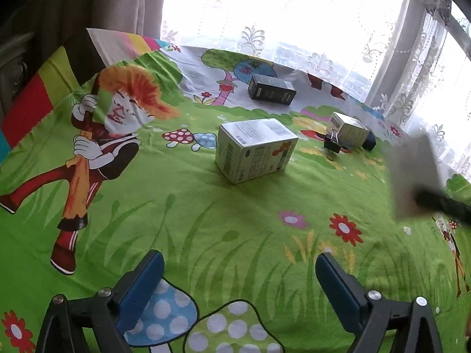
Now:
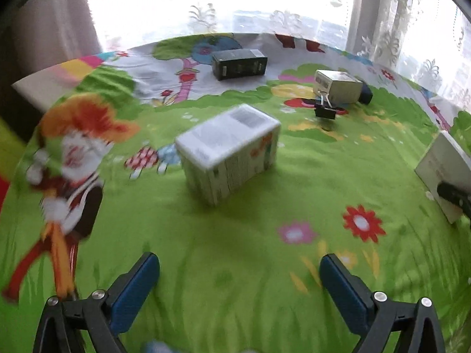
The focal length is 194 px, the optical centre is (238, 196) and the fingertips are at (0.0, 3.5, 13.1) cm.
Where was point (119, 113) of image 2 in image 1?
[163, 96]
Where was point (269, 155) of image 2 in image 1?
[283, 160]
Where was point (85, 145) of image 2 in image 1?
[130, 109]
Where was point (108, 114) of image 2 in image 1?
[156, 93]
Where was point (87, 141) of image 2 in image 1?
[132, 106]
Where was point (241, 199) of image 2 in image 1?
[255, 185]
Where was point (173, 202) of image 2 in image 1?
[201, 173]
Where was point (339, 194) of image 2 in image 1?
[330, 204]
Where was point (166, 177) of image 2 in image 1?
[198, 154]
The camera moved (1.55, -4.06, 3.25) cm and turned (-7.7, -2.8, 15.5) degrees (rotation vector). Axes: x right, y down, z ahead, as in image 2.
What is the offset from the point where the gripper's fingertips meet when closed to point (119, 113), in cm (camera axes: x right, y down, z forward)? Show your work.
In image 1: (163, 96)
Lens distortion: too large to triangulate
Depth: about 20.6 cm
Right of the camera: about -16.0 cm
Down from the camera: about -11.2 cm
From the fingertips = (right, down, depth) - fingertips = (-16.0, -11.2, 20.6) - (0.0, 3.5, 13.1) = (-16.0, -14.7, 7.5) cm
Between the fingers? no
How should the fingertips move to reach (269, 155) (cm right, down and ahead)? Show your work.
In image 1: (283, 160)
Lens distortion: small
Without the rotation = (283, 160) rotated by (7.7, 2.8, -15.5) degrees = (279, 119)
Parallax in y = 119 - 155 = -36 px
Pixels from centre = 119 - 196 = -77 px
Depth = (focal length * move down - pixels from centre * move ahead) / parallax = (194 * (-4.06) - (-77) * 3.25) / (-36) = (-787.64 - (-250.25)) / (-36) = -537.39 / (-36) = 14.9 cm
Right of the camera: about 2.4 cm
Down from the camera: about -3.3 cm
From the fingertips = (right, down, depth) - fingertips = (2.4, -3.3, 14.9) - (0.0, 3.5, 13.1) = (2.4, -6.8, 1.8) cm
Between the fingers? no
